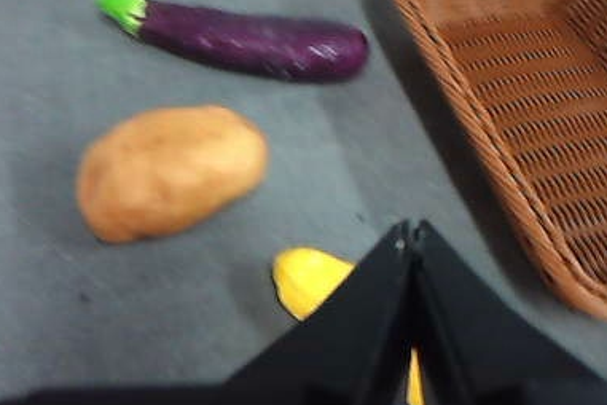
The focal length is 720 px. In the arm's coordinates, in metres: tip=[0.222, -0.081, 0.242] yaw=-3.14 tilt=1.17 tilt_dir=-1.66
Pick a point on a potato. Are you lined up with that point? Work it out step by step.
Potato: pixel (168, 168)
Where the gripper would land if it went straight down: below the picture
Error right in the picture ≈ -0.082 m
Error up in the picture ≈ 0.151 m
Picture right, in the arm's axes = (cos(yaw), sin(yaw)) = (cos(-3.14), sin(-3.14)) = (-1.000, -0.002)
Picture up, in the arm's axes = (-sin(yaw), cos(yaw)) = (0.002, -1.000)
Move = error right * picture right + error up * picture up = -0.082 * (-1.000, -0.002) + 0.151 * (0.002, -1.000) = (0.082, -0.151) m
Goal = tip + move = (0.222, -0.081) + (0.082, -0.151) = (0.304, -0.232) m
Length of the move = sqrt(0.082^2 + (-0.151)^2) = 0.172 m
Lined up (within 0.02 m)? 0.172 >= 0.02, so no
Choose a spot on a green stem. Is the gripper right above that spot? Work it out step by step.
Green stem: pixel (125, 8)
Where the gripper would land if it went straight down: below the picture
Error right in the picture ≈ -0.141 m
Error up in the picture ≈ 0.290 m
Picture right, in the arm's axes = (cos(yaw), sin(yaw)) = (cos(-3.14), sin(-3.14)) = (-1.000, -0.002)
Picture up, in the arm's axes = (-sin(yaw), cos(yaw)) = (0.002, -1.000)
Move = error right * picture right + error up * picture up = -0.141 * (-1.000, -0.002) + 0.290 * (0.002, -1.000) = (0.142, -0.290) m
Goal = tip + move = (0.222, -0.081) + (0.142, -0.290) = (0.364, -0.371) m
Length of the move = sqrt(0.142^2 + (-0.290)^2) = 0.323 m
Lined up (within 0.02 m)? 0.323 >= 0.02, so no
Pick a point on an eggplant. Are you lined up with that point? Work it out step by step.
Eggplant: pixel (270, 45)
Where the gripper would land if it went straight down: below the picture
Error right in the picture ≈ -0.050 m
Error up in the picture ≈ 0.276 m
Picture right, in the arm's axes = (cos(yaw), sin(yaw)) = (cos(-3.14), sin(-3.14)) = (-1.000, -0.002)
Picture up, in the arm's axes = (-sin(yaw), cos(yaw)) = (0.002, -1.000)
Move = error right * picture right + error up * picture up = -0.050 * (-1.000, -0.002) + 0.276 * (0.002, -1.000) = (0.051, -0.276) m
Goal = tip + move = (0.222, -0.081) + (0.051, -0.276) = (0.273, -0.357) m
Length of the move = sqrt(0.051^2 + (-0.276)^2) = 0.281 m
Lined up (within 0.02 m)? 0.281 >= 0.02, so no
